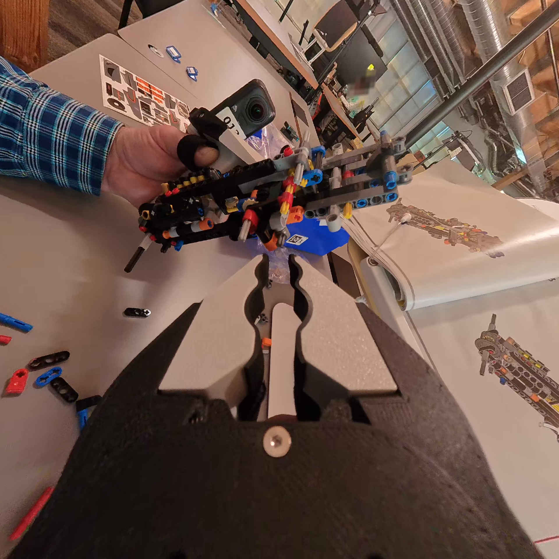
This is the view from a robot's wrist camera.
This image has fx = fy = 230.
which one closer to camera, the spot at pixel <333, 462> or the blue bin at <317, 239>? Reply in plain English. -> the spot at pixel <333, 462>
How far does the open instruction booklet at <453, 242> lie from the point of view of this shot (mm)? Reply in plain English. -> Around 257 millimeters.
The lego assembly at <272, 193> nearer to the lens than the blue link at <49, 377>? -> Yes.
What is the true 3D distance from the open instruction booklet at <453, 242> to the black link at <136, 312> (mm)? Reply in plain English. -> 348 millimeters
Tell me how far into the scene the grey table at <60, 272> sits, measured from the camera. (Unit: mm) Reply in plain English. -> I'd say 221 millimeters.
